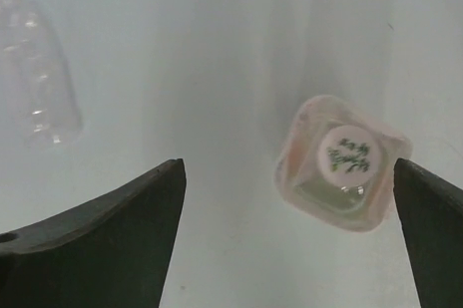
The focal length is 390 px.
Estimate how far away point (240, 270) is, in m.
0.402
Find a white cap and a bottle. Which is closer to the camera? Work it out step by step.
White cap: pixel (349, 153), depth: about 18.7 cm
Bottle: pixel (21, 43), depth: about 46.7 cm
Comparison: 18.7 < 46.7
Answer: white cap
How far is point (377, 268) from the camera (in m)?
0.390
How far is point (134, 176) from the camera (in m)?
0.429
